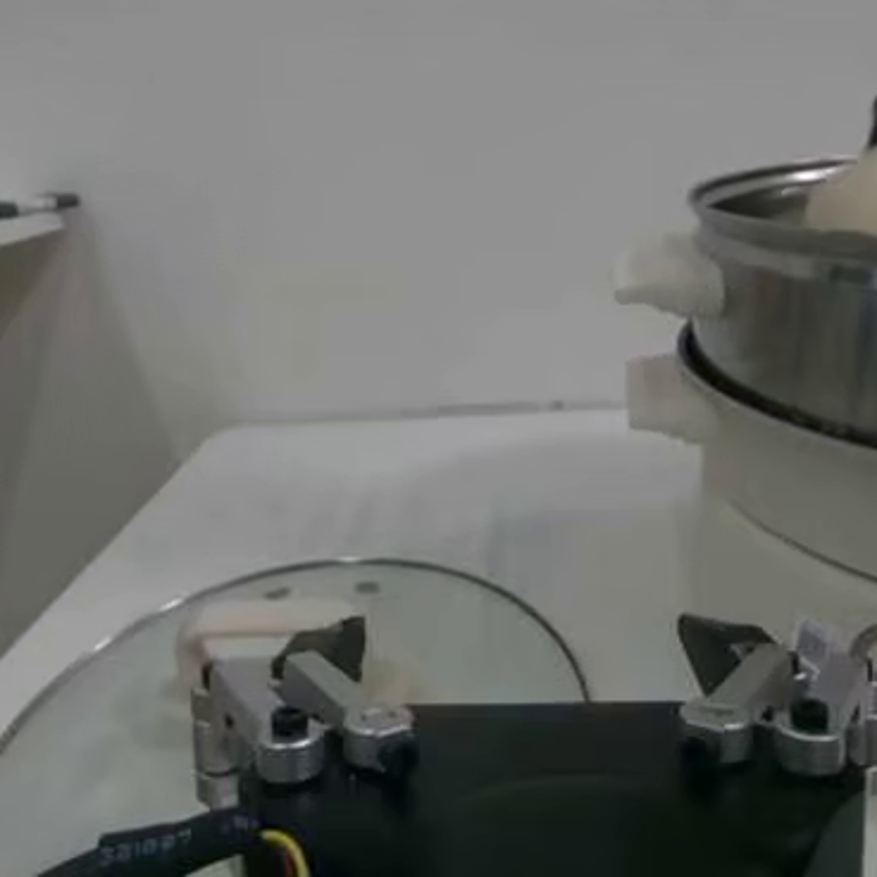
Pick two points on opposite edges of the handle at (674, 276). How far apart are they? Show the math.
Real span ≈ 4.5 cm
Opposite edges: (616, 276), (720, 276)
Span in pixels = 720 − 616 = 104 px
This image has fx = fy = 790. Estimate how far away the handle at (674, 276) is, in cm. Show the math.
Depth = focal length × real span ÷ span in pixels = 790 × 4.5 ÷ 104 = 34.2 cm
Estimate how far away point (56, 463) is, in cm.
76.8
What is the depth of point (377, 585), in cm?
46.9
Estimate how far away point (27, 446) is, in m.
0.762
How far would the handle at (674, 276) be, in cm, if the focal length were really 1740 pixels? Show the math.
Depth = focal length × real span ÷ span in pixels = 1740 × 4.5 ÷ 104 = 75.3 cm
